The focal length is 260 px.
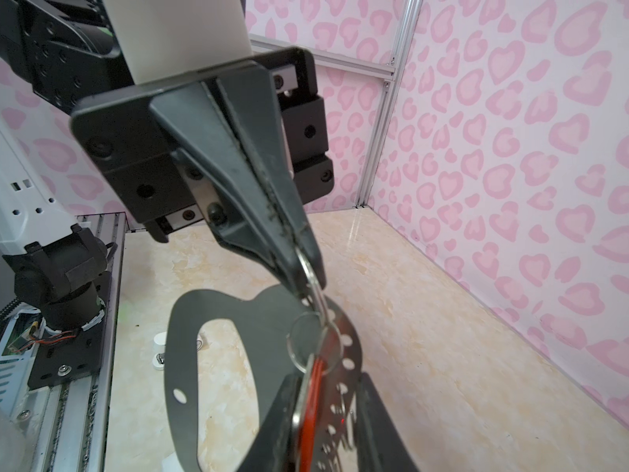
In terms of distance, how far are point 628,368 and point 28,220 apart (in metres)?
0.904

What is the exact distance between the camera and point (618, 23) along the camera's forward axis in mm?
405

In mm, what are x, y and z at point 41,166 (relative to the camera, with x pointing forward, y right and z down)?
(574, -564, -135)

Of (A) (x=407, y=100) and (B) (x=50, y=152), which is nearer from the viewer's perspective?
(B) (x=50, y=152)

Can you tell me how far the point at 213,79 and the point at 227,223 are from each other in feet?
0.178

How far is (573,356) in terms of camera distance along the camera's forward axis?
0.492 meters

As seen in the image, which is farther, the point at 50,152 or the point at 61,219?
the point at 50,152

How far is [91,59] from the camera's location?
16.7 cm

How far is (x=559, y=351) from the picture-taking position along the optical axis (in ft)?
1.675

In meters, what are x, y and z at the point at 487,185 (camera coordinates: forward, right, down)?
(0.604, 0.408, -0.112)

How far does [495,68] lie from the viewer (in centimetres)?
56.6

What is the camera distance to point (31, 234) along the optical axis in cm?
31.9

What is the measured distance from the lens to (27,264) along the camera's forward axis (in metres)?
0.325

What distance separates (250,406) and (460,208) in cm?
62.3

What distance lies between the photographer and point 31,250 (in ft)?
1.041

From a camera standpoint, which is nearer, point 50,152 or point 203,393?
point 203,393

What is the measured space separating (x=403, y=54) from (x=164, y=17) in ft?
2.747
